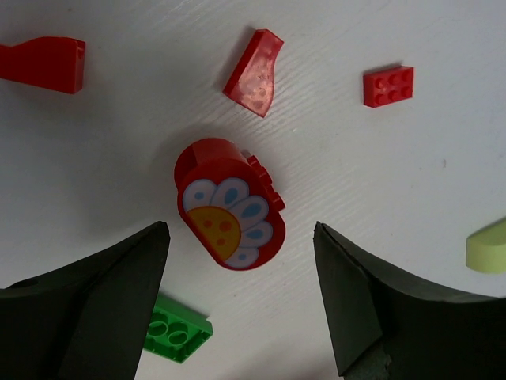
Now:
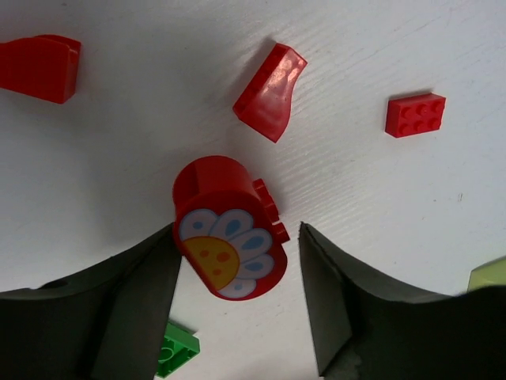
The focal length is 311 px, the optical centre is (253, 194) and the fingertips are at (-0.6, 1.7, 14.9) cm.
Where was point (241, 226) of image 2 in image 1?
[239, 194]
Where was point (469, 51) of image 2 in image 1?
[429, 25]
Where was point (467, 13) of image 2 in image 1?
out of view
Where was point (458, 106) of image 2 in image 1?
[427, 75]
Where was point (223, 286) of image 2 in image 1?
[228, 256]
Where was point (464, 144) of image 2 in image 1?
[438, 111]
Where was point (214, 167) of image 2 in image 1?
[210, 144]
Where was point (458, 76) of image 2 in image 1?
[423, 48]
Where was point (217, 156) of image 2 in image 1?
[212, 138]
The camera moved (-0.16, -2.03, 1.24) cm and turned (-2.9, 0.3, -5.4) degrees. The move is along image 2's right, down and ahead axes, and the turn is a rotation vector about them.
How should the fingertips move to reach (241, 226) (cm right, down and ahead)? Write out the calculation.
Match in image 1: (239, 194)
Lens distortion: small
Without the rotation = (239, 194) rotated by (2.9, -0.3, 5.4) degrees = (238, 177)
Shift in y = 177 - 226 = -49 px
Pixels from centre = 177 - 194 = -17 px
Depth = (focal length * move down - pixels from centre * move ahead) / shift = (311 * (-2.03) - (-17) * 1.24) / (-49) = (-631.33 - (-21.08)) / (-49) = -610.25 / (-49) = 12.5 cm
Right of the camera = (x - centre x) * depth / focal length = (241 - 253) * 12.5 / 311 = -0.5 cm
Down from the camera = (y - centre y) * depth / focal length = (226 - 194) * 12.5 / 311 = 1.3 cm
Offset = (right, down, depth) - fingertips = (-0.5, 1.3, 12.5) - (-0.6, 1.7, 14.9) = (0.1, -0.4, -2.4) cm
If I closed now, would that point be between the fingertips? no
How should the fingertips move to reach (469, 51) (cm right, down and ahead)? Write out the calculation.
Match in image 1: (429, 25)
Lens distortion: small
Without the rotation = (429, 25) rotated by (2.9, -0.3, 5.4) degrees = (448, 23)
Shift in y = 23 - 51 = -28 px
Pixels from centre = 23 - 194 = -171 px
Depth = (focal length * move down - pixels from centre * move ahead) / shift = (311 * (-2.03) - (-171) * 1.24) / (-28) = (-631.33 - (-212.04)) / (-28) = -419.29 / (-28) = 15.0 cm
Right of the camera: about 10.6 cm
Down from the camera: about -7.0 cm
Offset = (right, down, depth) - fingertips = (10.6, -7.0, 15.0) - (-0.6, 1.7, 14.9) = (11.2, -8.7, 0.1) cm
If I closed now, would that point be between the fingertips? no
